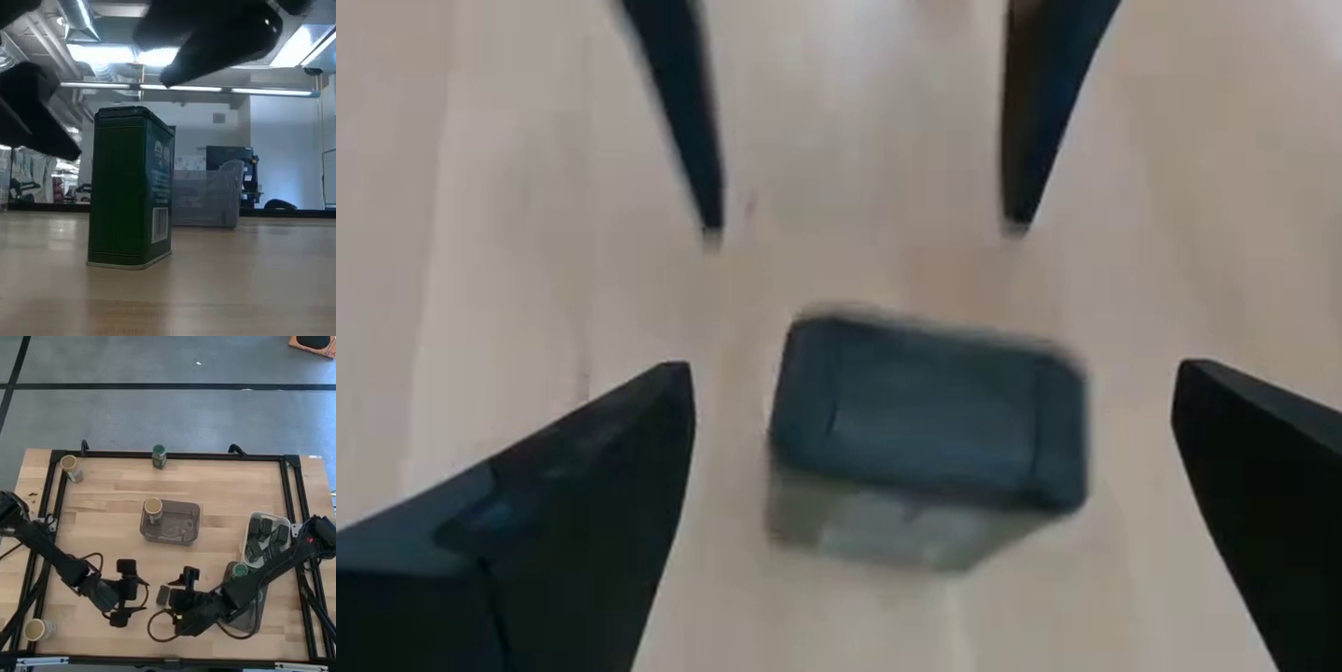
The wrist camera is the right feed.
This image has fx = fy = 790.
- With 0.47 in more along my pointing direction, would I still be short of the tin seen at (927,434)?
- Yes.
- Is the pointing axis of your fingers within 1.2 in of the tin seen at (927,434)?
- Yes.
